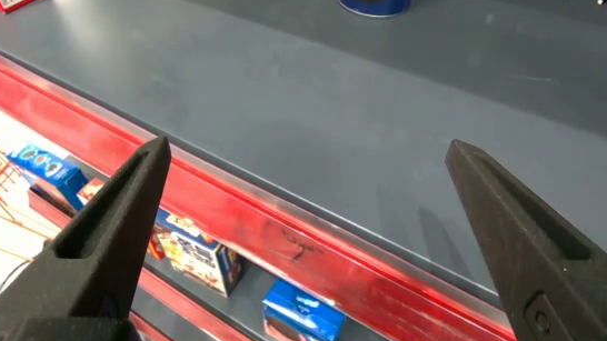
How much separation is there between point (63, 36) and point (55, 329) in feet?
0.812

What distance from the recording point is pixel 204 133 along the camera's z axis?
0.639 ft

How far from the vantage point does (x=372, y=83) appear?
0.741 feet

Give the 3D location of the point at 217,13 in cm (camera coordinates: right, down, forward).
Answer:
(-6.4, -11.6, 26.2)

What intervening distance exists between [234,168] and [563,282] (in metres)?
0.139

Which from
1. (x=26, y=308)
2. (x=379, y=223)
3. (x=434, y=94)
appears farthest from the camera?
(x=434, y=94)

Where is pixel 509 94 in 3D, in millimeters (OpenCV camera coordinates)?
(123, -45, 223)

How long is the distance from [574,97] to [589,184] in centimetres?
6.6

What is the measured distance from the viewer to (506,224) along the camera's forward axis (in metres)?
0.095

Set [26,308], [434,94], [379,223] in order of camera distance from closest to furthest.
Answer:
[26,308] < [379,223] < [434,94]

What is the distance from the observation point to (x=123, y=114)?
199 millimetres

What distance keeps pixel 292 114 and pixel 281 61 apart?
0.158ft

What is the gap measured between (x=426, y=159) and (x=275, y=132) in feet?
0.265

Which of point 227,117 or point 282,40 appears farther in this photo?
point 282,40

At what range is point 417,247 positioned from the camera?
0.164m

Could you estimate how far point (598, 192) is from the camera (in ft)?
0.605

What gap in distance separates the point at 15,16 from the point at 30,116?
0.085 meters

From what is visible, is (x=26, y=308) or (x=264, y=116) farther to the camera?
(x=264, y=116)

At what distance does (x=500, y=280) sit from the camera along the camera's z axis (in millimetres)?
98

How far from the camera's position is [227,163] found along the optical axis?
0.601 ft

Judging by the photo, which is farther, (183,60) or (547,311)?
(183,60)

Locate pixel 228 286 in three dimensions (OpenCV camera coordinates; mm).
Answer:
(-100, 153, 481)

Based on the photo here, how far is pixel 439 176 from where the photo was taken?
0.187m
